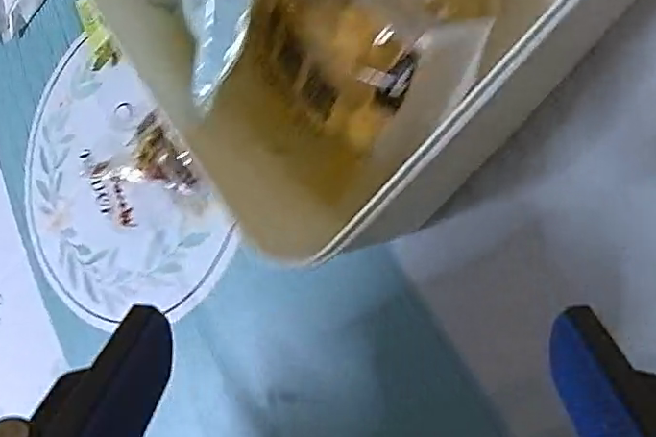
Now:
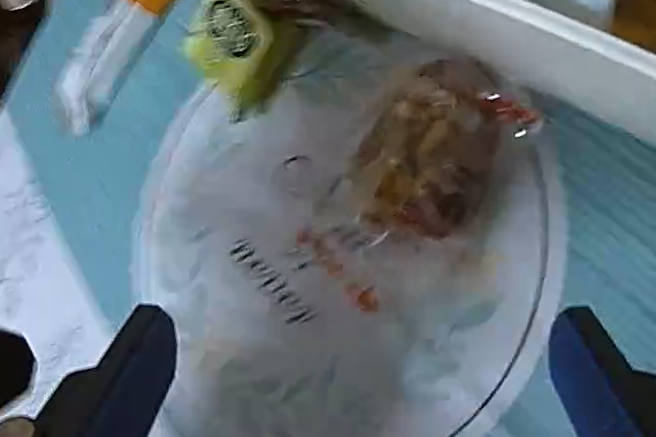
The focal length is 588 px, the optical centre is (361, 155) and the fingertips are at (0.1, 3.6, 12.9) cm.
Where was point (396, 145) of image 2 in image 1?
[156, 128]
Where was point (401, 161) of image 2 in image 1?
[156, 139]
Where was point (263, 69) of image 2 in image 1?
[110, 43]
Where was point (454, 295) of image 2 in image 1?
[185, 224]
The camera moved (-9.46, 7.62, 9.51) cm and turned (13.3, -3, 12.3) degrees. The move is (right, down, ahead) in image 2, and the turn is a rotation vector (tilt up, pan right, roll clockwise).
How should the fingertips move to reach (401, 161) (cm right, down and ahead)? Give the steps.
Same point in image 1: (156, 139)
Lens distortion: small
Corrected for the turn = (156, 139) rotated by (-13.3, 3, -12.3) degrees = (200, 317)
Shift in x = 200 - 401 = -201 px
Pixels from centre = 200 - 361 = -161 px
Depth = (focal length × move right - pixels from centre × move ahead) / shift = (588 × (-9.46) - (-161) × 9.51) / (-201) = (-5562.48 - (-1531.11)) / (-201) = -4031.37 / (-201) = 20.1 cm
Right of the camera = (x - centre x) × depth / focal length = (401 - 361) × 20.1 / 588 = 1.4 cm
Down from the camera = (y - centre y) × depth / focal length = (161 - 155) × 20.1 / 588 = 0.2 cm
Offset = (right, down, depth) - fingertips = (1.4, 0.2, 20.1) - (0.1, 3.6, 12.9) = (1.3, -3.4, 7.2) cm
Between the fingers? no
